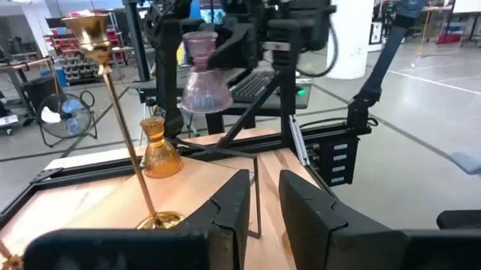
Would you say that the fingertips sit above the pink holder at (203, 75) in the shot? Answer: No
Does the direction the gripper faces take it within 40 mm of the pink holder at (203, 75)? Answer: No
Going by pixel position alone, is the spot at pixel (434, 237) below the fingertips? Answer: Yes
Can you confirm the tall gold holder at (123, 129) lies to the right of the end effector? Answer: No
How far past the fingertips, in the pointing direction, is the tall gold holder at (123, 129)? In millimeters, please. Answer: 128 mm
